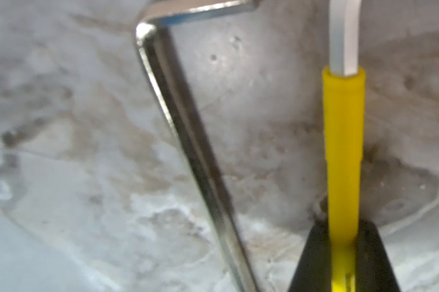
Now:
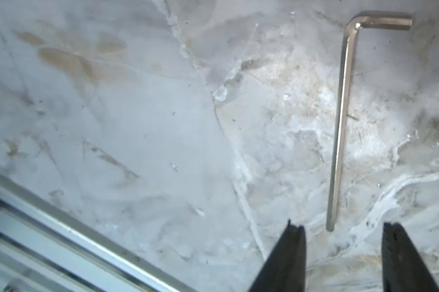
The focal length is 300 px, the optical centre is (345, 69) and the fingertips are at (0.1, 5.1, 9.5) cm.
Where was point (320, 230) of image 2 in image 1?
out of view
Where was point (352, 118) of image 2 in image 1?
[230, 178]
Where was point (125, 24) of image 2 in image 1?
out of view
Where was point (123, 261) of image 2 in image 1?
out of view
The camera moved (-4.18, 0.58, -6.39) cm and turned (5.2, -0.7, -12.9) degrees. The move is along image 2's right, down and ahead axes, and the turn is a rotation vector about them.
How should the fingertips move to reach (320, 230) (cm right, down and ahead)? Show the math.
In image 1: out of view, so can't triangulate
Depth by eye ≈ 17.3 cm
Right of the camera ≈ -1.5 cm
Down from the camera ≈ 8.7 cm
Offset = (right, down, depth) − fingertips = (-1.5, 8.7, 17.3) − (0.1, 5.1, 9.5) = (-1.6, 3.6, 7.8) cm
Between the fingers? no
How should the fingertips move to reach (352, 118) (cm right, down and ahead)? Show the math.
In image 1: (230, 178)
Lens distortion: small
Without the rotation = (230, 178) rotated by (-5.2, 0.7, 12.9) degrees = (205, 180)
Disparity in x = 205 − 352 = -147 px
Pixels from centre = 205 − 345 = -140 px
Depth = (focal length × move right − pixels from centre × move ahead) ÷ disparity = (300 × (-4.18) − (-140) × (-6.39)) ÷ (-147) = (-1254 − 894.6) ÷ (-147) = -2148.6 ÷ (-147) = 14.6 cm
Right of the camera ≈ 0.4 cm
Down from the camera ≈ 2.2 cm
Offset = (right, down, depth) − fingertips = (0.4, 2.2, 14.6) − (0.1, 5.1, 9.5) = (0.3, -2.9, 5.1) cm
Between the fingers? no
